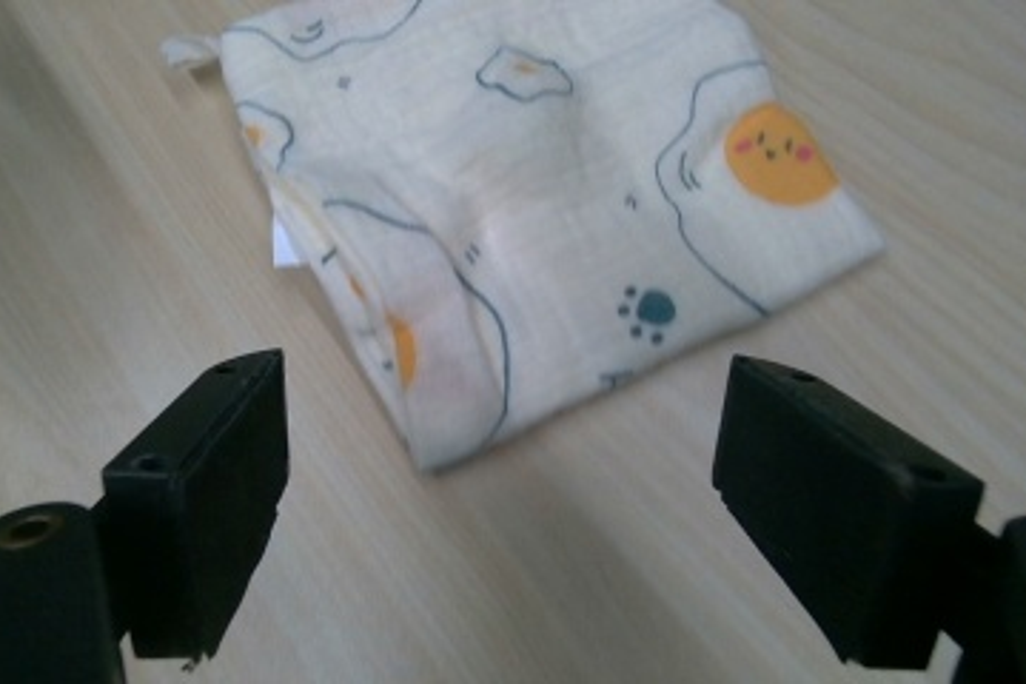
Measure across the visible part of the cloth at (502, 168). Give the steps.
True size: about 14.4 cm
Edge pixels: (310, 259), (757, 50)
Size in pixels = sqrt((757 - 310)^2 + (259 - 50)^2) = 493 px
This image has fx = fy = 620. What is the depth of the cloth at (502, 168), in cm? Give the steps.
Distance from the camera = focal length * true size / size in pixels = 620 * 14.4 / 493 = 18.1 cm
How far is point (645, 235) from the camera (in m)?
0.172
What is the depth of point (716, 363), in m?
0.172
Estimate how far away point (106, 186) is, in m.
0.205
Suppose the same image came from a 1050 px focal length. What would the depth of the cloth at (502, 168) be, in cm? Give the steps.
Distance from the camera = focal length * true size / size in pixels = 1050 * 14.4 / 493 = 30.7 cm
